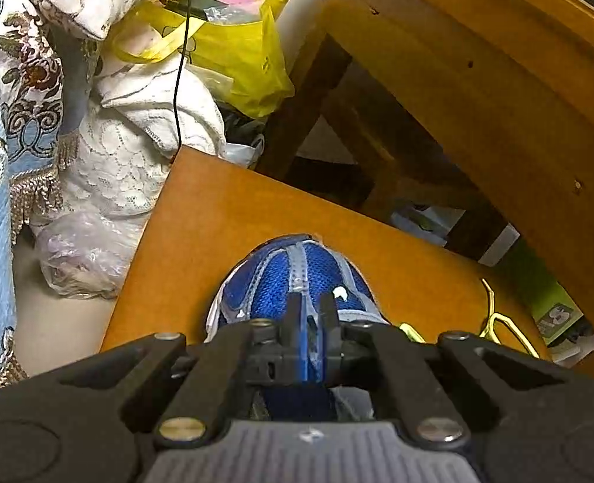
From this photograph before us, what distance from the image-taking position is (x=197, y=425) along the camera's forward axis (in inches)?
2.45

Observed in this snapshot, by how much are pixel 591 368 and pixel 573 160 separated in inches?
8.41

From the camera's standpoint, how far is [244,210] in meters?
0.343

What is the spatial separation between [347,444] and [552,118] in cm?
42.4

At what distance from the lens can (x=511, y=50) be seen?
0.327 m

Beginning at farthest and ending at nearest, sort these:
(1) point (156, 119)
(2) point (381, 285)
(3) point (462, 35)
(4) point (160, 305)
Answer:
(1) point (156, 119) → (3) point (462, 35) → (2) point (381, 285) → (4) point (160, 305)

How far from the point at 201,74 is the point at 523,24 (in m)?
0.511

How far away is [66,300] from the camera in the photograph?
2.391 feet

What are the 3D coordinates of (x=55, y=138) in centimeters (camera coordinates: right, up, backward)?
(-21.1, 8.5, -33.1)

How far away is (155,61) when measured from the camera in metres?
0.539

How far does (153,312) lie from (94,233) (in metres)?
0.492

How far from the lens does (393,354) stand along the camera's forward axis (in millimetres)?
86

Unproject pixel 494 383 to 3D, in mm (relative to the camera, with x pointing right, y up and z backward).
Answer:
(34, -26, -69)

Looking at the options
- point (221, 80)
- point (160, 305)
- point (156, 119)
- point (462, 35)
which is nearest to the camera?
point (160, 305)

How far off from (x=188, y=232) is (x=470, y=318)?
25.8 cm

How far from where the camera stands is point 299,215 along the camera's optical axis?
373 millimetres

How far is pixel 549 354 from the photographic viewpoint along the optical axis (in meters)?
0.393

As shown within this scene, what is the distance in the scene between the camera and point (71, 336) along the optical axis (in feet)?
2.270

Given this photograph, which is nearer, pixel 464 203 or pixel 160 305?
pixel 160 305

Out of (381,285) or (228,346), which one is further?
(381,285)

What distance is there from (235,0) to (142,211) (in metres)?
0.404

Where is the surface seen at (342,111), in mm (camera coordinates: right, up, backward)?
(99, 284, -923)

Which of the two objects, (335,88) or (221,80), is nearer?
(221,80)
